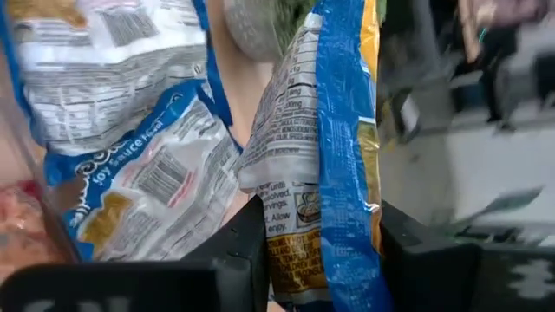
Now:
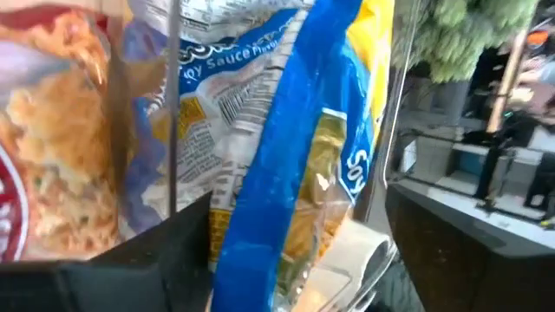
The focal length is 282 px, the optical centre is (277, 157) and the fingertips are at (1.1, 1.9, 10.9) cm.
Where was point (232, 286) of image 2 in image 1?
out of view
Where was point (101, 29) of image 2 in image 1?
[28, 193]
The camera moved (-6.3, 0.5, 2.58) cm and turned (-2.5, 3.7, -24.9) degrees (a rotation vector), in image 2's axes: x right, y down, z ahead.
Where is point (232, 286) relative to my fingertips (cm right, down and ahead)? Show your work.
In image 1: out of view, so can't triangulate
Depth by eye ≈ 6.8 cm
Right of the camera = (x − centre x) × depth / focal length = (232 − 277) × 6.8 / 282 = -1.1 cm
Down from the camera = (y − centre y) × depth / focal length = (286 − 157) × 6.8 / 282 = 3.1 cm
From the fingertips = (right, down, depth) − fingertips = (-1.1, 3.1, 6.8) − (1.1, 1.9, 10.9) = (-2.2, 1.2, -4.1) cm
Between the fingers? maybe
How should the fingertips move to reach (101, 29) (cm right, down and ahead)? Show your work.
In image 1: (28, 193)
Lens distortion: small
With the camera's turn undone = (28, 193) rotated by (2.5, -3.7, 24.9) degrees = (4, 64)
Shift in x = 4 − 101 = -97 px
Pixels from centre = 4 − 277 = -273 px
Depth = (focal length × move right − pixels from centre × move ahead) / shift = (282 × (-6.3) − (-273) × 2.58) / (-97) = (-1776.6 − (-704.34)) / (-97) = -1072.26 / (-97) = 11.1 cm
Right of the camera = (x − centre x) × depth / focal length = (101 − 277) × 11.1 / 282 = -6.9 cm
Down from the camera = (y − centre y) × depth / focal length = (29 − 157) × 11.1 / 282 = -5.0 cm
From the fingertips = (right, down, depth) − fingertips = (-6.9, -5.0, 11.1) − (1.1, 1.9, 10.9) = (-8.0, -6.9, 0.2) cm
Between the fingers? no
